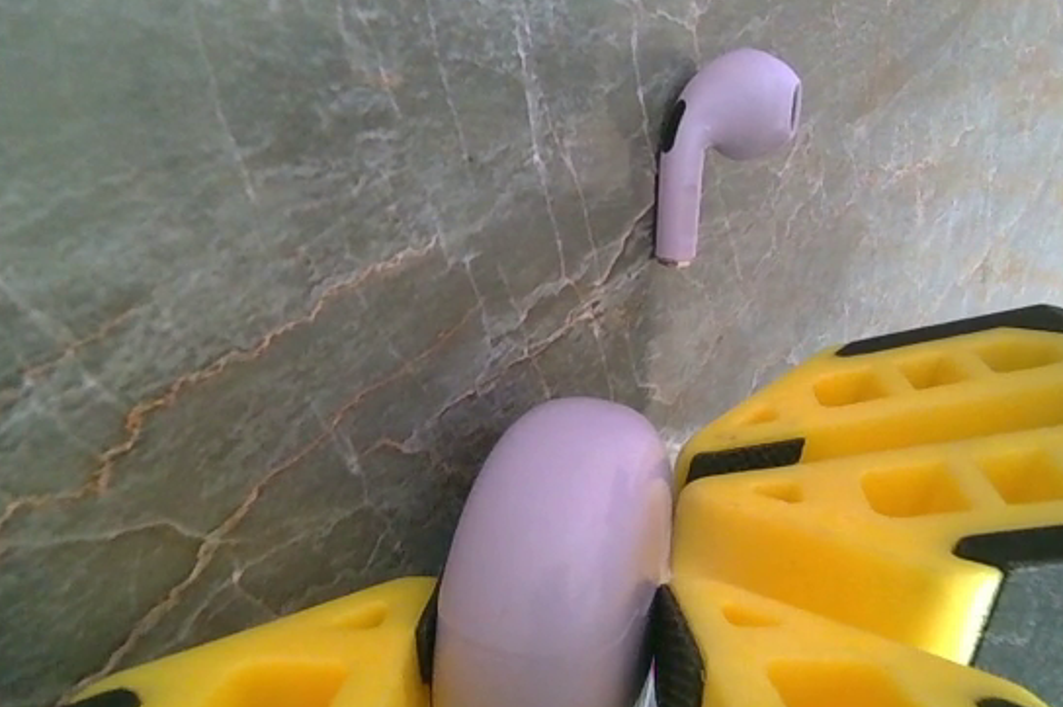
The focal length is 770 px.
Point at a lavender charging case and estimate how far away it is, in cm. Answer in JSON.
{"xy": [550, 610], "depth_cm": 7.3}
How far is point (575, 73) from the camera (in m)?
0.097
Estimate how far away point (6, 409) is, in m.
0.060
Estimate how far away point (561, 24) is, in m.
0.094
